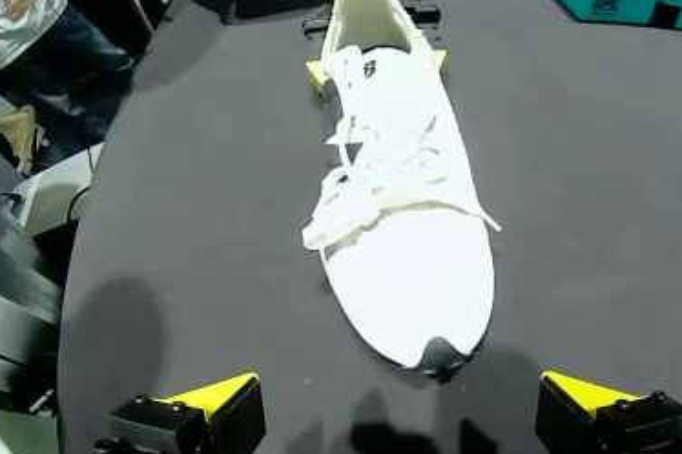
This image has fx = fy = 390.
teleop here, will the shoe @ (398, 234) fit between the pads at 17 cm open?

Yes

Give me the range from the camera to the shoe @ (398, 234).

20.6 cm

